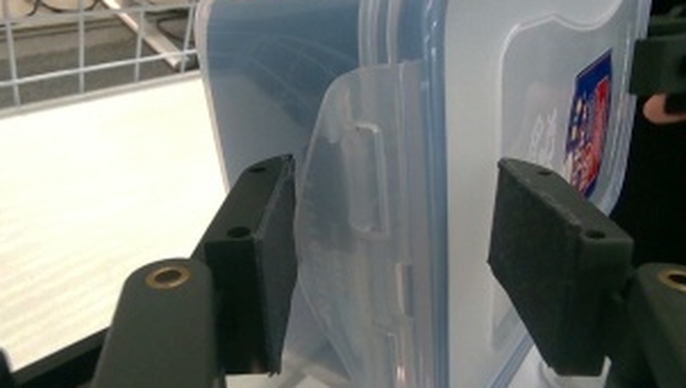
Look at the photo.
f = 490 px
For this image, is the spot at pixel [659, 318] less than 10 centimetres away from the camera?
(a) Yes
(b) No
a
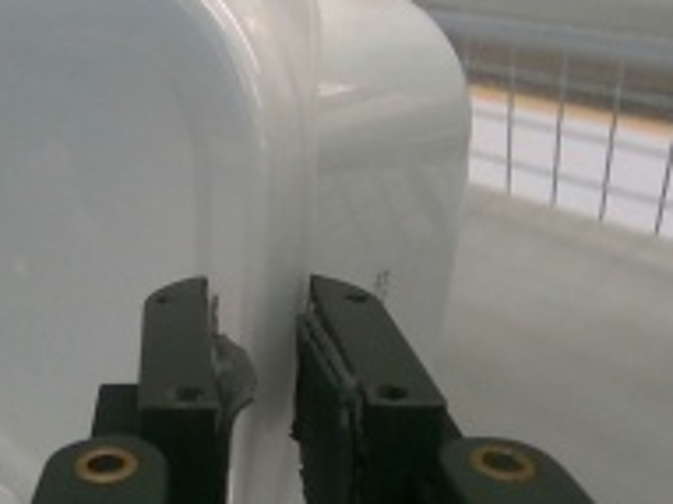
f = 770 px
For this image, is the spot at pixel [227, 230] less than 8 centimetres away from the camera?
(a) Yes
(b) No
b
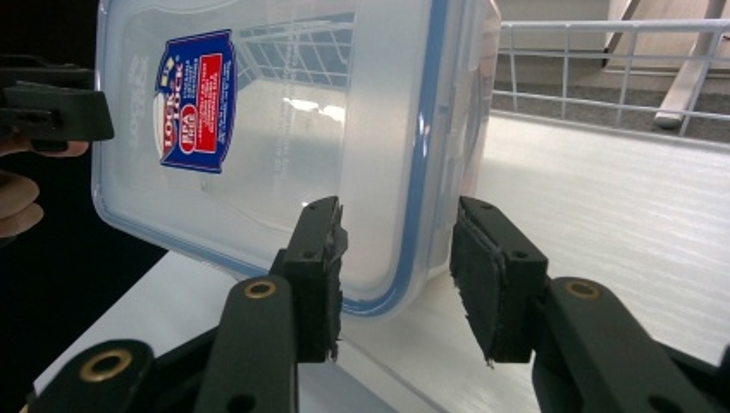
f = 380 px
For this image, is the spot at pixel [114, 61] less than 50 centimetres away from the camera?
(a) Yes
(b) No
a
